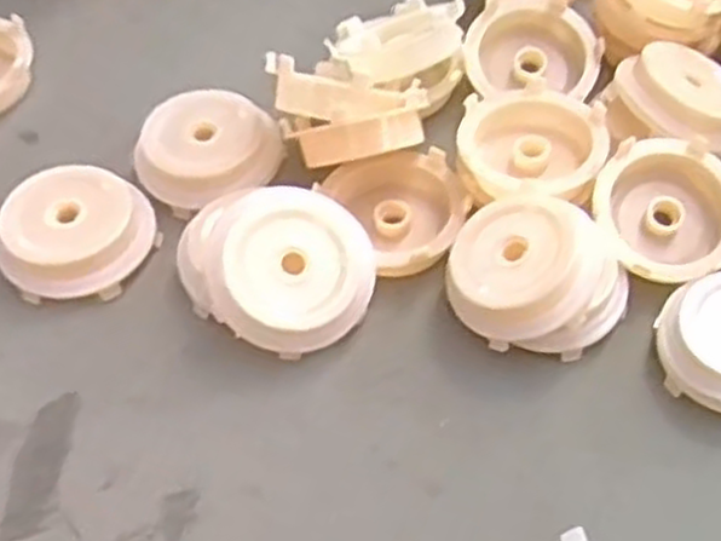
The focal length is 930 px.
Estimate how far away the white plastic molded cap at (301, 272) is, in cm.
33.4
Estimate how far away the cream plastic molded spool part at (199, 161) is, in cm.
38.1
